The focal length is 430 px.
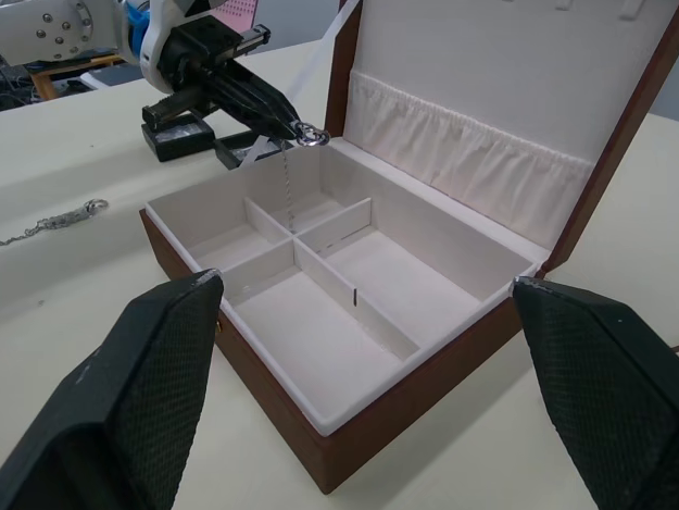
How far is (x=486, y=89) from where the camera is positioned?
0.275 m

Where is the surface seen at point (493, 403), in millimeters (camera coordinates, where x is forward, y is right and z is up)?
(246, 90, -87)

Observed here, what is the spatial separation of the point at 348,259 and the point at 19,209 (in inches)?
12.80

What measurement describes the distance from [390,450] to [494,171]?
185 millimetres

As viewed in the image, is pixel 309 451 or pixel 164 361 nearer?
pixel 164 361

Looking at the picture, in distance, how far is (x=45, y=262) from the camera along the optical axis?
1.119ft

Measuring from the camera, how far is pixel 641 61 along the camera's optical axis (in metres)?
0.208

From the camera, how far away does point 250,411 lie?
24.3 centimetres

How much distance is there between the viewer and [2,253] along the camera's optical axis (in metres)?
0.349

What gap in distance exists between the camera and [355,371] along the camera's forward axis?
0.256m

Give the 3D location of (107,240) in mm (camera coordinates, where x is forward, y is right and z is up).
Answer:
(362, -201, 12)

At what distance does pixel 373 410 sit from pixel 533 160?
0.179m

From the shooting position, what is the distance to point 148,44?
0.288 metres

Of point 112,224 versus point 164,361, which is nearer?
point 164,361

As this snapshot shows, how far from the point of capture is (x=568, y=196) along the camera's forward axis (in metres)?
0.249

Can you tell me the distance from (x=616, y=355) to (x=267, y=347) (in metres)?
0.225

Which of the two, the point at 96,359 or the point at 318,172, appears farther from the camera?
the point at 318,172

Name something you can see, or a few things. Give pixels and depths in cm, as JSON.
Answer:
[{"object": "black display case", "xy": [180, 135], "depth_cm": 47.6}]
